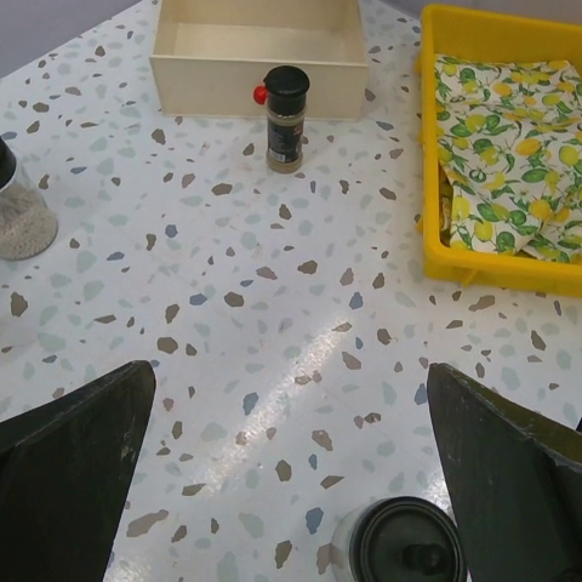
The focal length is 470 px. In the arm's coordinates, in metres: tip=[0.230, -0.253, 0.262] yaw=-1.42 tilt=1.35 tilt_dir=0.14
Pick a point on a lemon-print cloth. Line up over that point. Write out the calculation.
Lemon-print cloth: at (526, 146)
Spot straight below the gripper: (283, 484)
Gap right in the image ≈ 0.240 m
Gap up in the image ≈ 0.323 m
Image right, in the arm's axes = (cos(yaw), sin(yaw)) = (cos(-1.42), sin(-1.42)) = (0.150, -0.989)
Image up, in the arm's axes = (-sin(yaw), cos(yaw)) = (0.989, 0.150)
Move = gap right × image right + gap up × image up = 0.240 × (0.150, -0.989) + 0.323 × (0.989, 0.150) = (0.355, -0.189) m
New position = tip + move = (0.230, -0.253) + (0.355, -0.189) = (0.585, -0.442) m
Distance to move = √(0.355² + (-0.189)²) = 0.402 m
Lined up before the move (within 0.02 m)? 0.402 ≥ 0.02, so no
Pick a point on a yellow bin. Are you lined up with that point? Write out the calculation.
Yellow bin: at (551, 272)
Spot straight below the gripper: (283, 484)
Gap right in the image ≈ 0.223 m
Gap up in the image ≈ 0.163 m
Image right, in the arm's axes = (cos(yaw), sin(yaw)) = (cos(-1.42), sin(-1.42)) = (0.150, -0.989)
Image up, in the arm's axes = (-sin(yaw), cos(yaw)) = (0.989, 0.150)
Move = gap right × image right + gap up × image up = 0.223 × (0.150, -0.989) + 0.163 × (0.989, 0.150) = (0.195, -0.196) m
New position = tip + move = (0.230, -0.253) + (0.195, -0.196) = (0.425, -0.449) m
Distance to move = √(0.195² + (-0.196)²) = 0.276 m
Lined up (within 0.02 m)? 0.276 ≥ 0.02, so no
